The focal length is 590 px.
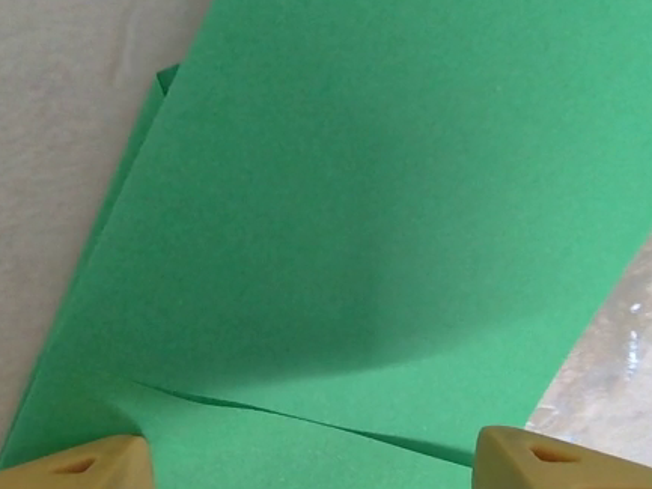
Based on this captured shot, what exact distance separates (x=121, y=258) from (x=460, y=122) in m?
0.060

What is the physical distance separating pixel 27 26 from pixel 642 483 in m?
0.095

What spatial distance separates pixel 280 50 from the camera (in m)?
0.086

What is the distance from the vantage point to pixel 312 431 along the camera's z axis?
4.16 inches

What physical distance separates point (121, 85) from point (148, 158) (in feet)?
0.035

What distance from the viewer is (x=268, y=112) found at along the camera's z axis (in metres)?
0.087

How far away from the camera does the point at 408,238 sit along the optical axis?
0.103 metres

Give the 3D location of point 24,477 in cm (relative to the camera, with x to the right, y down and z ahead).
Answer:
(-3.9, 3.1, 7.5)

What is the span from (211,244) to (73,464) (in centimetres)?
3.6

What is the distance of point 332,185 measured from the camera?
0.095 meters

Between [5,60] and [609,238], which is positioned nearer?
[5,60]

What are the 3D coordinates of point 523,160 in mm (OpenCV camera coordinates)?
(36, -15, 109)

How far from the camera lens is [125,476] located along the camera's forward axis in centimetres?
8.1

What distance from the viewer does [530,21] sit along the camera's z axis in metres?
0.102

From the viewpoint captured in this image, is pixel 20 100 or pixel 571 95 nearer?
pixel 20 100

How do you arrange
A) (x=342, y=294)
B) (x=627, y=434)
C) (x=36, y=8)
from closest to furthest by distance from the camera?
(x=36, y=8) < (x=342, y=294) < (x=627, y=434)

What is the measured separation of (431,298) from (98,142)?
2.49 inches

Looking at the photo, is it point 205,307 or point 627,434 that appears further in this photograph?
point 627,434

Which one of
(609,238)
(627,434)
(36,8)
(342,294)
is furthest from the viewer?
(627,434)

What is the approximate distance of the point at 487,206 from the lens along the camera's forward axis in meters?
0.108

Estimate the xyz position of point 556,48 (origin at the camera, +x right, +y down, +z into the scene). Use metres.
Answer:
(0.041, -0.035, 0.106)

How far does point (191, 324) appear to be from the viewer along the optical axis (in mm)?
91

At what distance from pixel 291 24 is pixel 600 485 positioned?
0.074 metres
